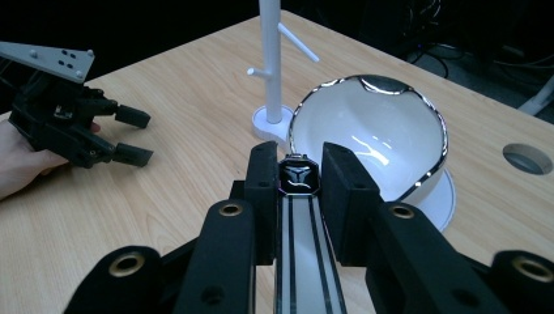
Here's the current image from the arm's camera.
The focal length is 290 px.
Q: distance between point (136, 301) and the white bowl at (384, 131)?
Just about 283 mm.
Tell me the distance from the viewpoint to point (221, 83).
About 463 mm from the camera.
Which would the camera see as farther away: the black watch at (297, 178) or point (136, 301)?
The black watch at (297, 178).
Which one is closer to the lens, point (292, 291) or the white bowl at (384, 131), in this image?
Point (292, 291), it seems.
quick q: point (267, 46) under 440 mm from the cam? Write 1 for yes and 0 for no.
1
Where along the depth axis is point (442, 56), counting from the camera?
Point (442, 56) sits about 1614 mm away.
